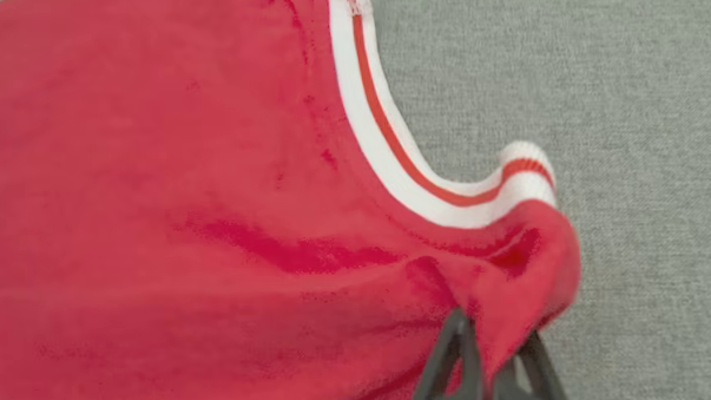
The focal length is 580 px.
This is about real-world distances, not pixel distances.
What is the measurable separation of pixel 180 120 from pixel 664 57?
0.521ft

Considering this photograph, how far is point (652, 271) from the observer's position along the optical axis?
14.0cm

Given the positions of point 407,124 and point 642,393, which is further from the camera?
point 407,124

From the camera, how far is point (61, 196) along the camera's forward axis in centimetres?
16.8

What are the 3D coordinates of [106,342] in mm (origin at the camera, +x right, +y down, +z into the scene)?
(-53, 31, 134)

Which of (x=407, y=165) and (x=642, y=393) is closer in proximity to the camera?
(x=642, y=393)

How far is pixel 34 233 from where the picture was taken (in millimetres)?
161

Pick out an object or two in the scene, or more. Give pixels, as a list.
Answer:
- striped neck band [417,169]

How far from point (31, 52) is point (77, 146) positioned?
0.135 feet

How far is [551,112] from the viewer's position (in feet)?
0.60

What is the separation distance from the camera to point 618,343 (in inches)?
5.09

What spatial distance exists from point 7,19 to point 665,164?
0.681ft

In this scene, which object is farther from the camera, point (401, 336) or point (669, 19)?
point (669, 19)

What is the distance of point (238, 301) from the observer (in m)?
0.13

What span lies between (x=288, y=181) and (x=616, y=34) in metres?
0.13

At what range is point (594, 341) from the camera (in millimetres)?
131

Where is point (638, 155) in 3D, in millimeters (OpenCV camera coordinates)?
(85, -14, 166)

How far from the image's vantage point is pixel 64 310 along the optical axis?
0.14 meters
